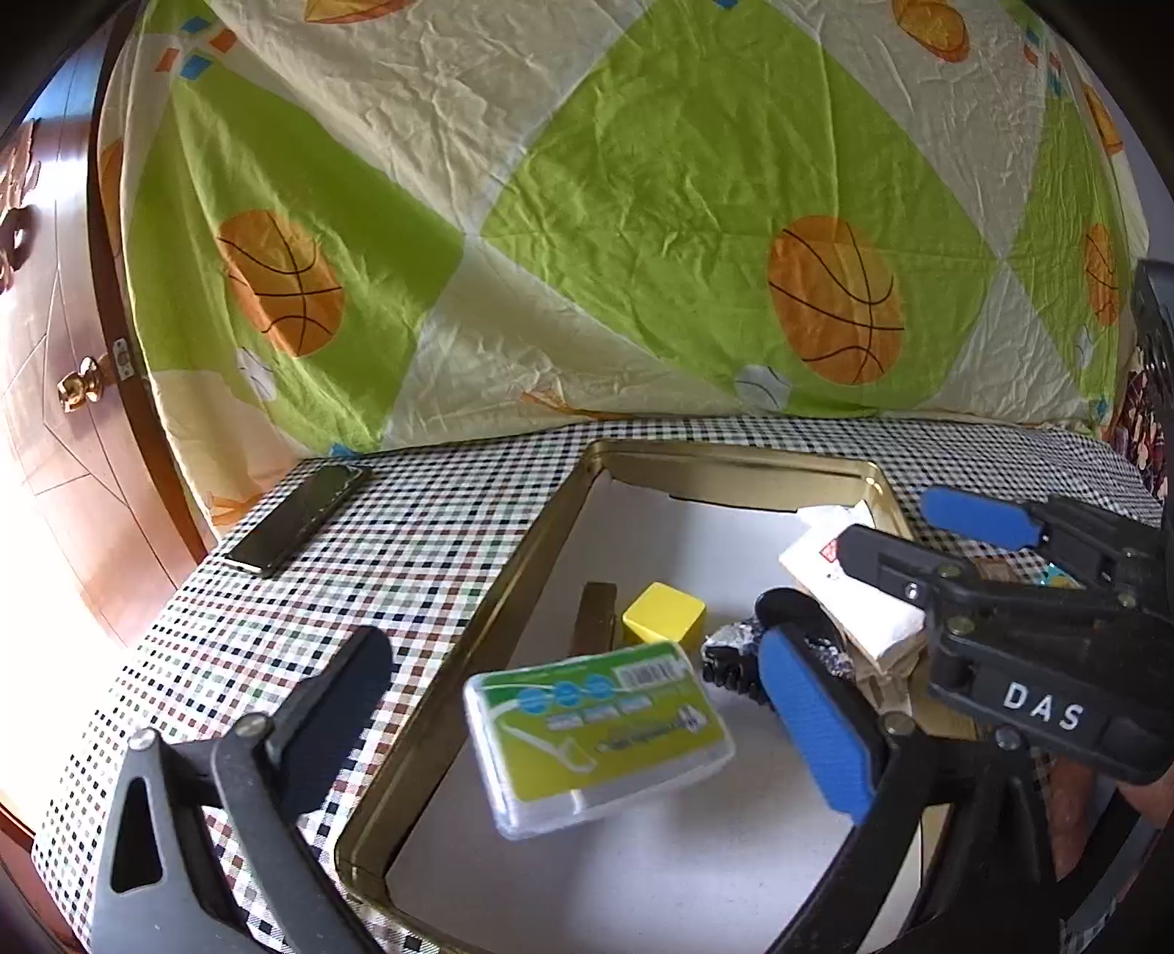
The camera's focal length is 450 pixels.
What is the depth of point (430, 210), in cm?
30.8
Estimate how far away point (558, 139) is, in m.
0.261
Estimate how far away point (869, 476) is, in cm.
24.1
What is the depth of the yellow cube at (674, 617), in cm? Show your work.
Real size: about 3.5 cm
Endpoints: (628, 606), (703, 624)
Size in pixels = sqrt((703 - 628)^2 + (624 - 606)^2) = 77 px
Distance from the camera = focal length * real size / size in pixels = 450 * 3.5 / 77 = 20.5 cm
